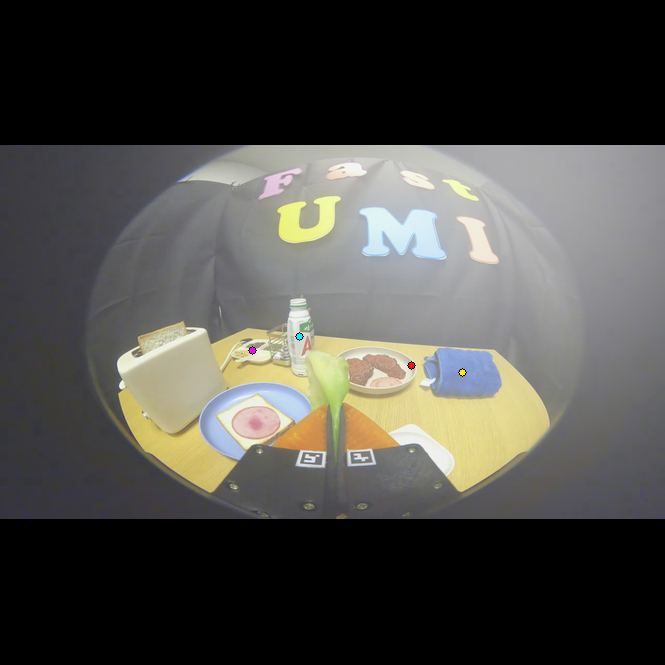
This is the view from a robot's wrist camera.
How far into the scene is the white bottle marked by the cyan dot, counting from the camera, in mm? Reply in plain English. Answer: Looks like 374 millimetres.
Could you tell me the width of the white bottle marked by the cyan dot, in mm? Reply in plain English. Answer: Around 62 millimetres across.
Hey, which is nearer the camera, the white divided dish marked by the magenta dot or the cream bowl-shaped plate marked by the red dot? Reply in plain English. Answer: Going with the cream bowl-shaped plate.
